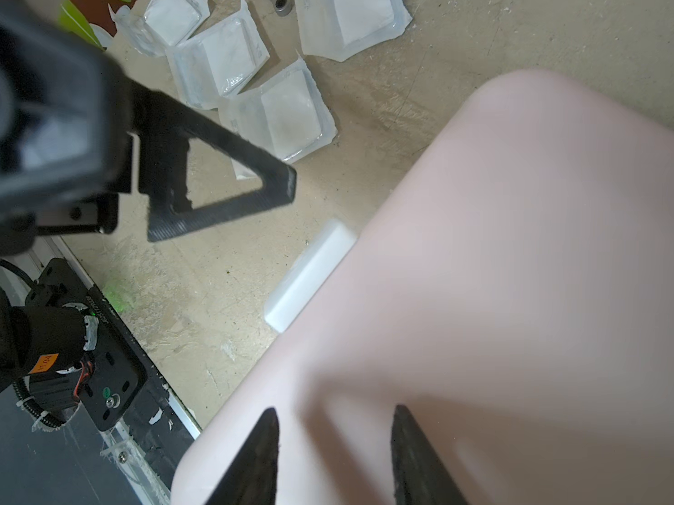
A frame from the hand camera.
> Estimate the camera's range to the surface at (543, 136). Use a full sentence.
The range from the camera to the surface at (543, 136) is 3.8in.
> Depth reading at the surface at (402, 485)? Tell me briefly.
The camera depth at the surface at (402, 485) is 3.3in.
> Does the surface at (339, 432) sit beyond the 2in mark from the camera? (Y/N)
Y
> Find the distance between the surface at (673, 495) and the camera. Use a full sentence.
The surface at (673, 495) has a depth from the camera of 3.0in.
> Which one is closer up, the surface at (179, 413) or the surface at (571, 233)? Use a full sentence.
Of the surface at (179, 413) and the surface at (571, 233), the shallower in depth is the surface at (571, 233).
> How far are the surface at (571, 233) and the surface at (543, 136) from each other? Use a full sentence.
The distance of the surface at (571, 233) from the surface at (543, 136) is about 1.2in.
